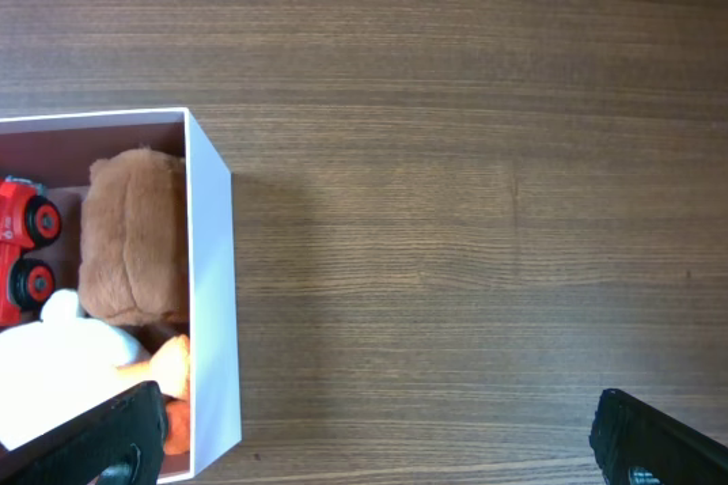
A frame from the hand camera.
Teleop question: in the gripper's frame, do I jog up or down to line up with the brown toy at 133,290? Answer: The gripper should go down.
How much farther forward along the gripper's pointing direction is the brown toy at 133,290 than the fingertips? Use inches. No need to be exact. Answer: 5 in forward.
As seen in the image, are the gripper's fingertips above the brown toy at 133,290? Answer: No.
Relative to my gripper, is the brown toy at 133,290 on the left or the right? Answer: Left, no doubt.
